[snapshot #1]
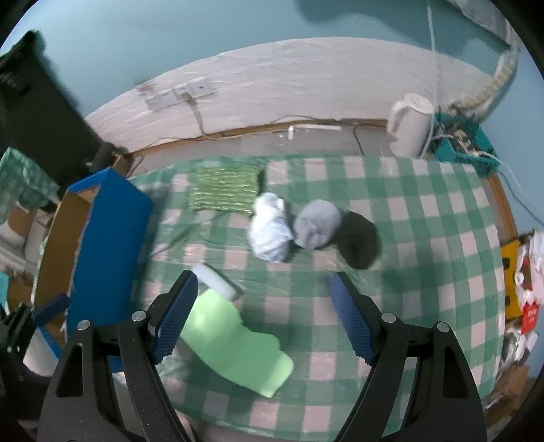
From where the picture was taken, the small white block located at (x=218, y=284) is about 0.259 m away.
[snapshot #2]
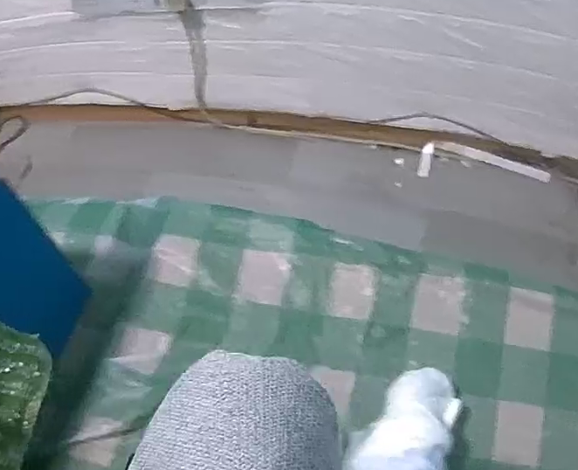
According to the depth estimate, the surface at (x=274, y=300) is 0.331 m from the camera.
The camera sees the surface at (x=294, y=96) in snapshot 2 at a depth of 0.946 m.
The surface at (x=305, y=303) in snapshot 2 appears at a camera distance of 0.329 m.
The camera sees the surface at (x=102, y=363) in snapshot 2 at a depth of 0.298 m.
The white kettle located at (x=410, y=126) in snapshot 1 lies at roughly 0.550 m from the camera.
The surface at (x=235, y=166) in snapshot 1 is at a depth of 0.331 m.
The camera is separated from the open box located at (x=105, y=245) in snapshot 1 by 0.234 m.
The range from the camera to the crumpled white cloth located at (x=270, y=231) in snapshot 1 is 0.239 m.
